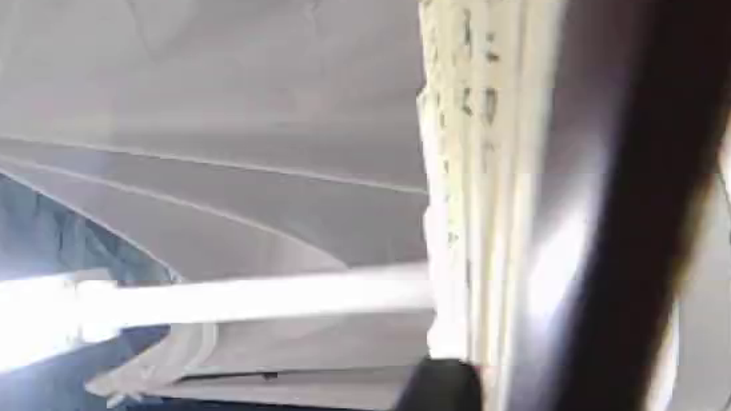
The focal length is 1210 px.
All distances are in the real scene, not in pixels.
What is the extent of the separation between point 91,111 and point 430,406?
218.7 centimetres

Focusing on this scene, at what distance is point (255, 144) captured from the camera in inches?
91.34

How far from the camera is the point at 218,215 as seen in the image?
2.553 m

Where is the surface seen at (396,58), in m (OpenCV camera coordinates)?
(0.052, -0.246, 2.031)

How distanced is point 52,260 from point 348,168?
13.161 feet

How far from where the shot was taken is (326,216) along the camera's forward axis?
257.5 cm

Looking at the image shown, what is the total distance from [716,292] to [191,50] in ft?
5.155

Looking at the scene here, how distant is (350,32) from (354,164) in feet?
1.529

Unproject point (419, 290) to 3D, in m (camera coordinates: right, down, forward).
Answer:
(0.028, 0.044, 0.639)

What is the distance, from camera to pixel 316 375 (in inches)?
131.09

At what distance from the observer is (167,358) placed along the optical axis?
9.978 ft

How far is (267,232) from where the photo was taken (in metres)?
2.624

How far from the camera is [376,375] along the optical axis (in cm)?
323.9

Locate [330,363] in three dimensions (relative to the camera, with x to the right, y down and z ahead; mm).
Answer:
(-86, 398, 3125)

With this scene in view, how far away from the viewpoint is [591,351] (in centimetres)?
6.7

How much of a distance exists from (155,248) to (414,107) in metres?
0.762

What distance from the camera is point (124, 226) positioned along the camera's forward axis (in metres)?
2.593
